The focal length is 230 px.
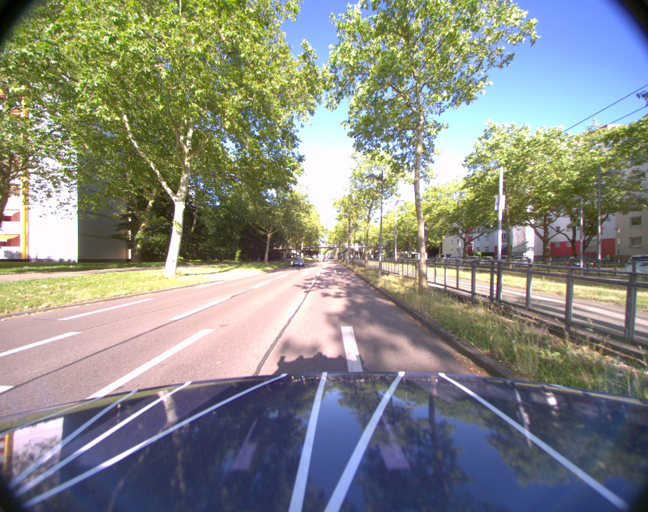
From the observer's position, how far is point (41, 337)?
5.11 meters

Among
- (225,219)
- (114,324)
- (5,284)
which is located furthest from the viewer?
(225,219)

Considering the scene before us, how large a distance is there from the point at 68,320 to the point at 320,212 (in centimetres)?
6219

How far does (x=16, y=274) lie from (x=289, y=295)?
15047 millimetres

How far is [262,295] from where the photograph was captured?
33.6 feet

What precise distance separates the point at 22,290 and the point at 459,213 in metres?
37.9

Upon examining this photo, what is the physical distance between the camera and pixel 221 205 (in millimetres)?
40342

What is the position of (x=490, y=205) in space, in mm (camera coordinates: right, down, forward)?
(17963, -5772, 24678)

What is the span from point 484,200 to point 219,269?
30.0 meters

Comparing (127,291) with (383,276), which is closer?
(127,291)

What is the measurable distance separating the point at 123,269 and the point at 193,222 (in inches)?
591

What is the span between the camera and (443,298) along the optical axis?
567cm

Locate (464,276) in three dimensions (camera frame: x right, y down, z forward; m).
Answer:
(9.55, 1.23, 15.62)

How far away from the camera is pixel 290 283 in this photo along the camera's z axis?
14.2m

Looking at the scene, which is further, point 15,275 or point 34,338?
point 15,275

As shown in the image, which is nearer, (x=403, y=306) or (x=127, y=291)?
(x=403, y=306)

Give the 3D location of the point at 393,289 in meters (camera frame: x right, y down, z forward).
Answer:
(2.77, 1.26, 9.29)

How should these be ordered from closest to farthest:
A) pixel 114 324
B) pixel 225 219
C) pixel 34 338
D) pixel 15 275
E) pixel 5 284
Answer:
pixel 34 338 → pixel 114 324 → pixel 5 284 → pixel 15 275 → pixel 225 219

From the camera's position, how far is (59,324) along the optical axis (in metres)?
6.13

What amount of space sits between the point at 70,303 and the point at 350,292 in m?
10.3

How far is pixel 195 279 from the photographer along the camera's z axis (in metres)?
14.5

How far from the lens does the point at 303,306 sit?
777 centimetres

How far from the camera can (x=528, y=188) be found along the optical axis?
2232cm
